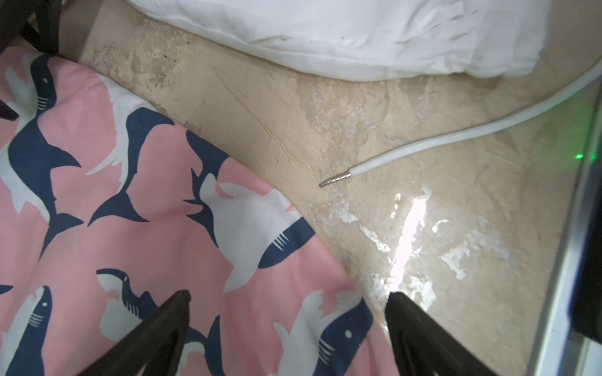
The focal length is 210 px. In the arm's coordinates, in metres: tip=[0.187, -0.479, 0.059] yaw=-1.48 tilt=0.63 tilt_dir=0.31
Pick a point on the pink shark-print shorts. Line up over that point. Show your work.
Pink shark-print shorts: at (134, 216)
Going straight down, the gripper lands at: (304, 276)
Gap right in the image: about -0.127 m
Gap up in the image: about 0.037 m
Image right, in the arm's axes = (cos(yaw), sin(yaw)) = (cos(-1.48), sin(-1.48)) = (0.091, -0.996)
Image up, in the arm's axes = (-sin(yaw), cos(yaw)) = (0.996, 0.091)
Move = gap right * image right + gap up * image up = -0.127 * (0.091, -0.996) + 0.037 * (0.996, 0.091) = (0.025, 0.130) m
Goal = tip + move = (0.187, -0.479) + (0.025, 0.130) = (0.212, -0.349) m
Length of the move = sqrt(0.025^2 + 0.130^2) = 0.132 m
Lined up before the move (within 0.02 m)? 0.132 >= 0.02, so no
